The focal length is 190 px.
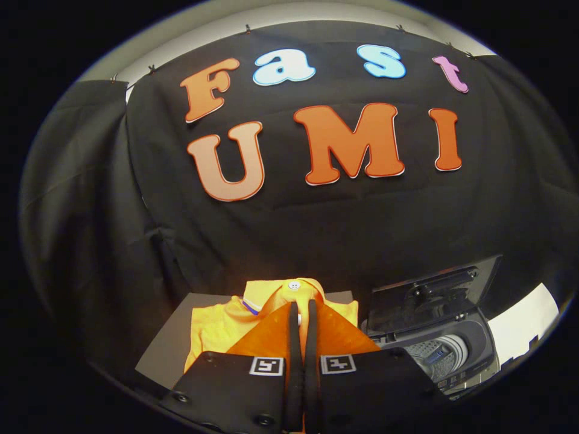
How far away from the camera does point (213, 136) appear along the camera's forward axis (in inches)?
25.96

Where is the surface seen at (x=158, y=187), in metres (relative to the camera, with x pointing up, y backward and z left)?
(0.158, -0.728, 0.599)

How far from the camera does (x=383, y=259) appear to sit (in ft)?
2.506

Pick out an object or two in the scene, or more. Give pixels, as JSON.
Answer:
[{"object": "drum", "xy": [442, 352]}, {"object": "dark grey mat", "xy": [168, 352]}, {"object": "folded orange shirt", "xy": [219, 328]}, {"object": "white button", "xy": [294, 284]}]

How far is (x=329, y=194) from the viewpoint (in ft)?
2.298

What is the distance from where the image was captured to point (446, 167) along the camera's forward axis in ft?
1.990

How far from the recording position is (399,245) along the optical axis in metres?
0.736

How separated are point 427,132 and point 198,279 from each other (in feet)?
4.334

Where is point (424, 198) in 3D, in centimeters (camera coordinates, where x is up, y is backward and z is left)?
(9.2, -66.1, -55.8)

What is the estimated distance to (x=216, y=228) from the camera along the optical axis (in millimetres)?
817

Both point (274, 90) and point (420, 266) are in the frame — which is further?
point (420, 266)

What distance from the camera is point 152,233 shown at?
704 mm

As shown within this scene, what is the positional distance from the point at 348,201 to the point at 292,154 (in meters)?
0.288

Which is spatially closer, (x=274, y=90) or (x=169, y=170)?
(x=274, y=90)

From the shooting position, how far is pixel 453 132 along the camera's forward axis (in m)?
0.543

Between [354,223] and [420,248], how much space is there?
36.8 centimetres

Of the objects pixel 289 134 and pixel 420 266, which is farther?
pixel 420 266

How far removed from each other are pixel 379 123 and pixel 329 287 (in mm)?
841
